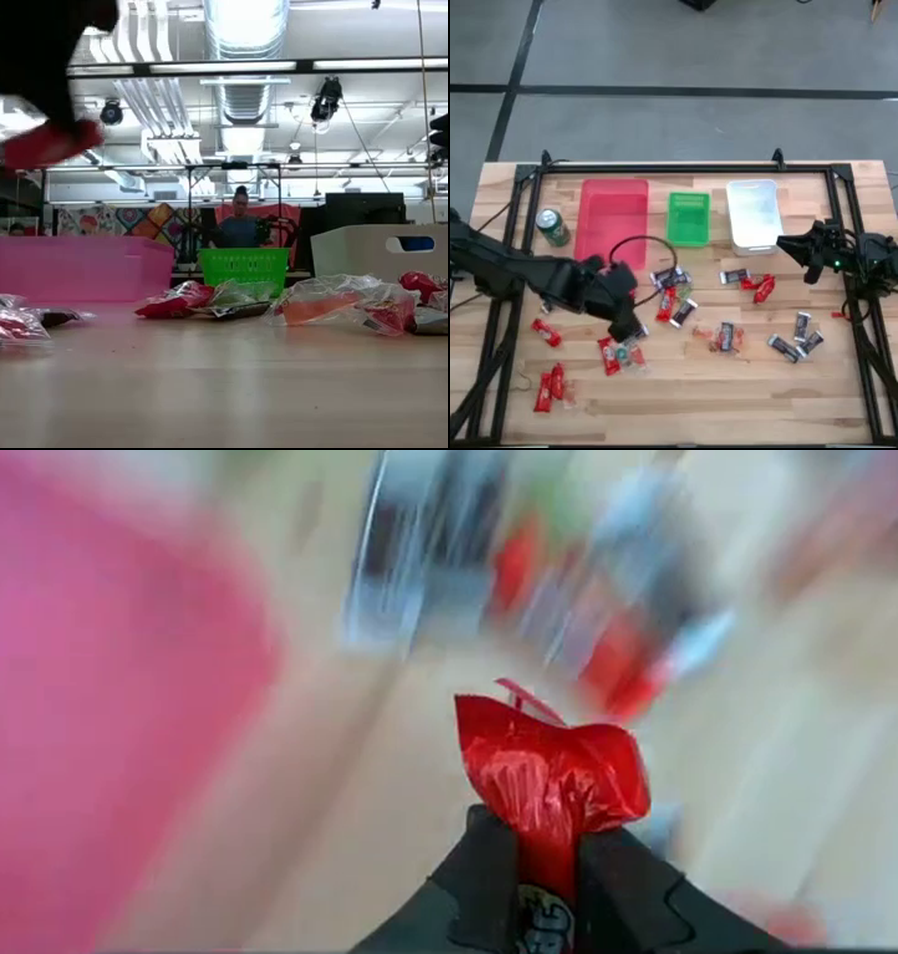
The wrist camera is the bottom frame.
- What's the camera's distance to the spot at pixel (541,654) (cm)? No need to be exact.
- 25 cm
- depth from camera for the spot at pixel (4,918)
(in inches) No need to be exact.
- 9 in
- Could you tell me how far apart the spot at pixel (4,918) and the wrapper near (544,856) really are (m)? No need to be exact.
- 0.25 m
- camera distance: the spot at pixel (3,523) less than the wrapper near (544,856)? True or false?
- False
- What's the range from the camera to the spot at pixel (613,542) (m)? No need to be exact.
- 0.26 m
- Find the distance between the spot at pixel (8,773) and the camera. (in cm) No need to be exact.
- 25 cm
